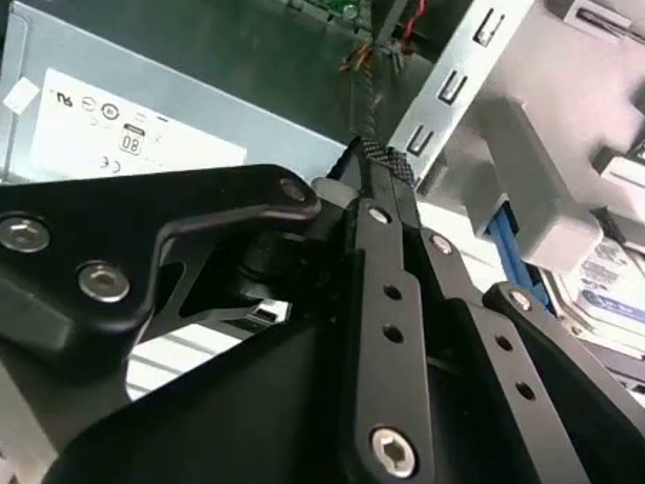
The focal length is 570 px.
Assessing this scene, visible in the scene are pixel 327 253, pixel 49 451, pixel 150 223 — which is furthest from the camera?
pixel 327 253

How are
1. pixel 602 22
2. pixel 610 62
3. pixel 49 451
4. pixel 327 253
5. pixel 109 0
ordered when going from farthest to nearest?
pixel 610 62
pixel 602 22
pixel 109 0
pixel 327 253
pixel 49 451

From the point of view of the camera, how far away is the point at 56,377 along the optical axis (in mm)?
70

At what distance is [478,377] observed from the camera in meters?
0.087

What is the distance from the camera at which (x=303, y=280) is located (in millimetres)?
114

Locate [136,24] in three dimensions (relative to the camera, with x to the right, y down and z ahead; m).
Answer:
(-0.072, -0.084, 0.216)

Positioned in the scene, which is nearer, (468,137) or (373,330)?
(373,330)

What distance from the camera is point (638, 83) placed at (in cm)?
34.2

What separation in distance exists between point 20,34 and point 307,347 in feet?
0.579

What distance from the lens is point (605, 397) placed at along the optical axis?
3.80 inches

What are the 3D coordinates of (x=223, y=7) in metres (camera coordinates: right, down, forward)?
(-0.049, -0.115, 0.272)

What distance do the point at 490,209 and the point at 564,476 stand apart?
304mm

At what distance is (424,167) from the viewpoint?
20.2 cm

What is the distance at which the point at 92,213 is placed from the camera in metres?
0.083

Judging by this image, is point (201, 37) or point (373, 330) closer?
point (373, 330)

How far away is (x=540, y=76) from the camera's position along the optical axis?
0.344m

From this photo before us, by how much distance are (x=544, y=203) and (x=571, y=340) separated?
160mm

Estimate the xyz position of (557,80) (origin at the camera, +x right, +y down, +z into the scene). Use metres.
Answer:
(0.147, -0.101, 0.345)

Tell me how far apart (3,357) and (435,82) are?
0.152m

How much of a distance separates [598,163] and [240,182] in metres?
0.333

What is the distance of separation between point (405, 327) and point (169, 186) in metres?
0.046

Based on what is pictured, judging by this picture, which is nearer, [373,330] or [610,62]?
[373,330]

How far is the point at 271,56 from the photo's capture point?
25.0 cm
